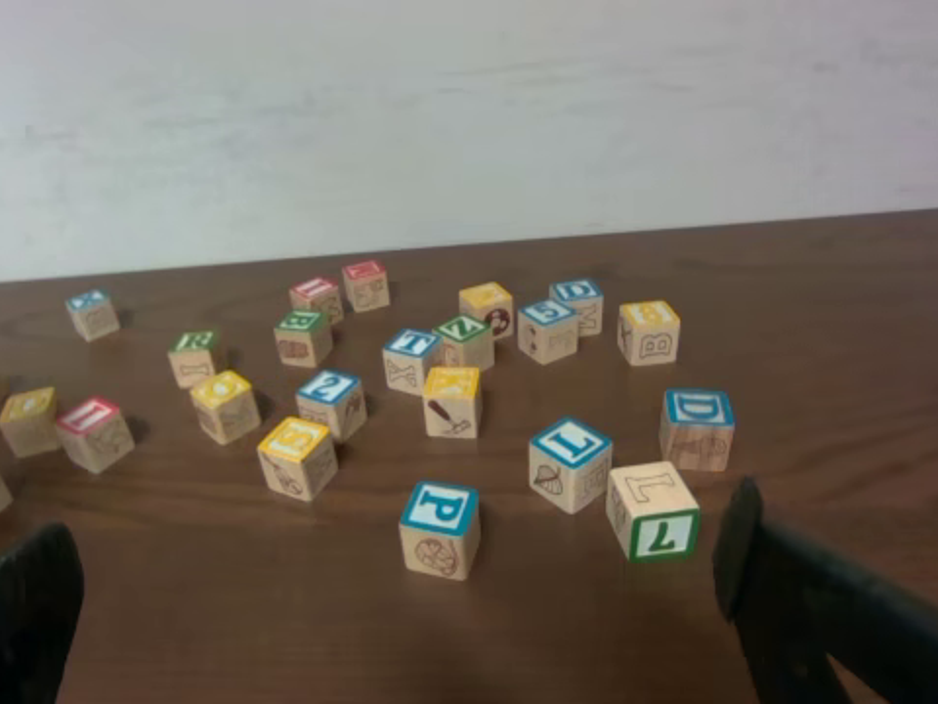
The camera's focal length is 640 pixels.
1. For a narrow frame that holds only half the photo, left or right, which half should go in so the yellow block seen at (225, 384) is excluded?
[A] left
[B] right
B
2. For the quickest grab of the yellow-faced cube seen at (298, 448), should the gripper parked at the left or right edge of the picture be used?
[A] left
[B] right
A
